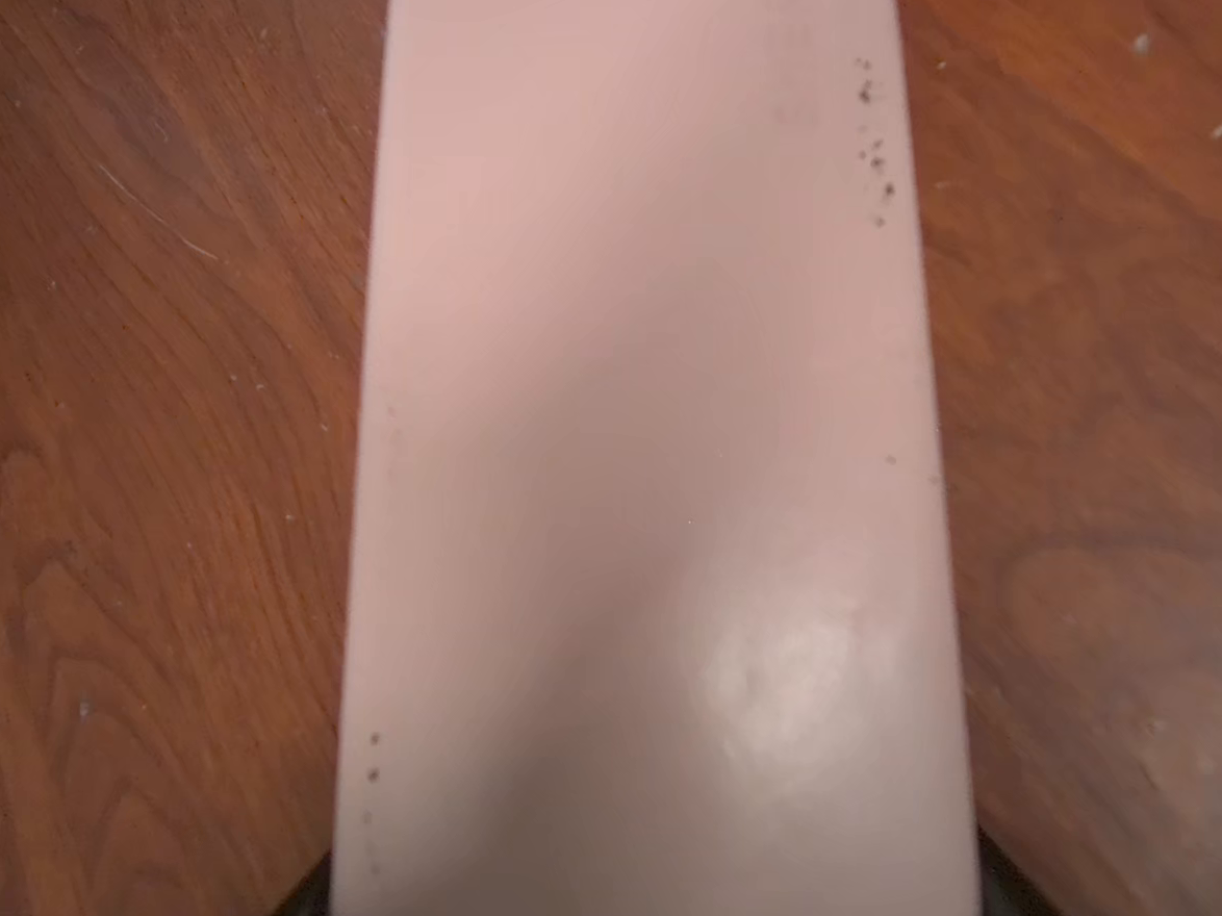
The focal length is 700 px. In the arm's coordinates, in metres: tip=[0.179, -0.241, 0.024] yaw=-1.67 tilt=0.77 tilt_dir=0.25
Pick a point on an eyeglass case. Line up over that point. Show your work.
Eyeglass case: at (655, 331)
Where the gripper would land: (699, 794)
Error right in the picture ~ 0.003 m
Error up in the picture ~ 0.061 m
Picture right, in the arm's axes = (cos(yaw), sin(yaw)) = (cos(-1.67), sin(-1.67)) = (-0.099, -0.995)
Picture up, in the arm's axes = (-sin(yaw), cos(yaw)) = (0.995, -0.099)
Move = error right * picture right + error up * picture up = 0.003 * (-0.099, -0.995) + 0.061 * (0.995, -0.099) = (0.060, -0.009) m
Goal = tip + move = (0.179, -0.241) + (0.060, -0.009) = (0.239, -0.250) m
Length of the move = sqrt(0.060**2 + (-0.009)**2) = 0.061 m
Lined up before the move (within 0.02 m)? 0.061 >= 0.02, so no
